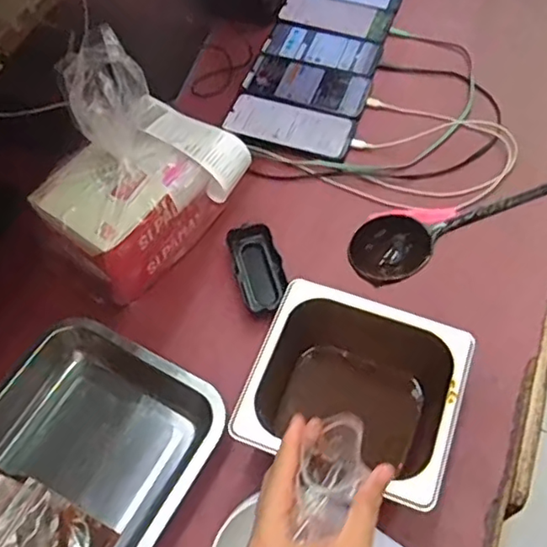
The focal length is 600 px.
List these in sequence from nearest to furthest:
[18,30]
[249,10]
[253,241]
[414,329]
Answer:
[414,329], [253,241], [18,30], [249,10]

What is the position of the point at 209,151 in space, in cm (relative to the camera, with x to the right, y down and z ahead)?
(-6.6, -12.5, 61.3)

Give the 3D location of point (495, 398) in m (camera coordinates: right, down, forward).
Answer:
(0.221, 0.124, 0.592)

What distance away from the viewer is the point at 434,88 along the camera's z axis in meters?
0.827

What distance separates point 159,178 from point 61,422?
0.264 metres

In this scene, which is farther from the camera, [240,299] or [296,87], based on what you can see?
[296,87]

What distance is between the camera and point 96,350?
60.6cm

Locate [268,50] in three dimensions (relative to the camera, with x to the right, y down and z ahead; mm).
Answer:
(-8, -324, 868)

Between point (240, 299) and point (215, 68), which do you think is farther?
point (215, 68)

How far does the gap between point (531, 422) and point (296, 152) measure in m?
0.415

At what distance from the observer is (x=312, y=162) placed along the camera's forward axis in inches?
29.61

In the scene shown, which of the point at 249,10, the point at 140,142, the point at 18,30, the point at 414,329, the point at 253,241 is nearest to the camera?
the point at 414,329

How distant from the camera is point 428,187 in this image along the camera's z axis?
730 mm

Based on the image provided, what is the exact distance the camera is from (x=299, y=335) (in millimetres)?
601

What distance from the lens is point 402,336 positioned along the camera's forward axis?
1.781 feet

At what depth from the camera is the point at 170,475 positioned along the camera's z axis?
0.572m

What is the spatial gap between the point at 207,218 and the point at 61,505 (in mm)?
352

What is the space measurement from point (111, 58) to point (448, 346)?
0.395 metres

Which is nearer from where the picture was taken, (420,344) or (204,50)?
(420,344)

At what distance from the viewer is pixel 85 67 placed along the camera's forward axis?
1.806ft

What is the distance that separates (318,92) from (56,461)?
1.835ft

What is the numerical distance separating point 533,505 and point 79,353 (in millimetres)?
1145

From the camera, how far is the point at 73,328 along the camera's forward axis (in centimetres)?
59.8
